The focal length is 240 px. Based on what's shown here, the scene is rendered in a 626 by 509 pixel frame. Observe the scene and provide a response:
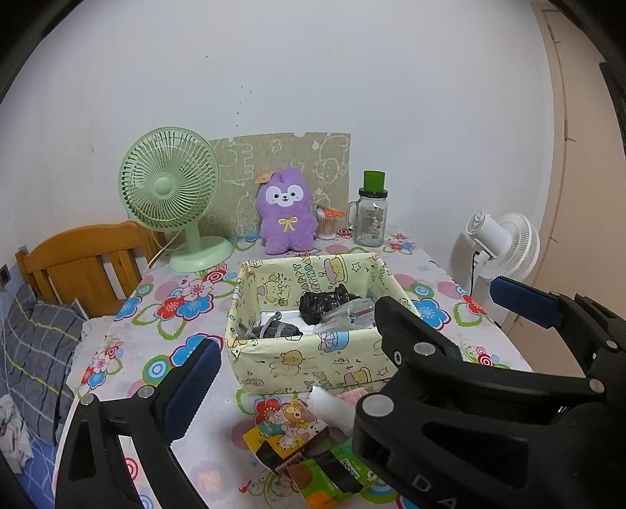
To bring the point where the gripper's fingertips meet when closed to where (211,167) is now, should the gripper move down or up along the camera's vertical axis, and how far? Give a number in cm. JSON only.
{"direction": "up", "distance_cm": 23.8}

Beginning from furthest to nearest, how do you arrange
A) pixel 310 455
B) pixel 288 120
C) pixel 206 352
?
pixel 288 120, pixel 310 455, pixel 206 352

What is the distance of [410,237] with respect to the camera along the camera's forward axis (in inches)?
30.26

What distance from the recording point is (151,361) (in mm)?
281

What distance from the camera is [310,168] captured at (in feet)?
2.02

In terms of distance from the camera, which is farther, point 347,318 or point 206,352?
point 347,318

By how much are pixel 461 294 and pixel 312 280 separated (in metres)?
0.31

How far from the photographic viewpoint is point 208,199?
43.3 cm

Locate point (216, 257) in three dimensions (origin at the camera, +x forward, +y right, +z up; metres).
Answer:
(0.534, -0.233, 0.037)

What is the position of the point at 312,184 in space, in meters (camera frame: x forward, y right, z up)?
(0.638, -0.010, 0.247)

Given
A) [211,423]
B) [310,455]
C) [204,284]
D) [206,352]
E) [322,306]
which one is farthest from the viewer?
[204,284]

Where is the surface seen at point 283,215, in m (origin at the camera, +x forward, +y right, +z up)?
(0.542, -0.074, 0.134)

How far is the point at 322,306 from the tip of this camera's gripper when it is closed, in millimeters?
191

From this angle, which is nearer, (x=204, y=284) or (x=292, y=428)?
(x=292, y=428)

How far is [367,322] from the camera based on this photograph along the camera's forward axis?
227 millimetres

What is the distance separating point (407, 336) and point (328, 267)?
262mm

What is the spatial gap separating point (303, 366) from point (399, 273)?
13.38 inches

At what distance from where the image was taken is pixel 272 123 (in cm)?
53.4

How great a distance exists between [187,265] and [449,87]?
0.93 metres

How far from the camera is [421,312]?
1.239ft

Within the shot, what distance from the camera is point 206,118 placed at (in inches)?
19.20

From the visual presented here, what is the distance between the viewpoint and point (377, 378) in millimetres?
262

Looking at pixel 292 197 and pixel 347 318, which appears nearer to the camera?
pixel 347 318

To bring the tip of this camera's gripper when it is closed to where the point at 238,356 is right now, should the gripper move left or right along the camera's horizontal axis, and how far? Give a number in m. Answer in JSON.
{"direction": "left", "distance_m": 0.069}

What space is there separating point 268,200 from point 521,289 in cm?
53.7

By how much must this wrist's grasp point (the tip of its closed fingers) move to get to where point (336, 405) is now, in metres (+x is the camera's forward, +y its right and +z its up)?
(0.090, 0.021, -0.101)

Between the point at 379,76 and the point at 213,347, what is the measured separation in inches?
29.14
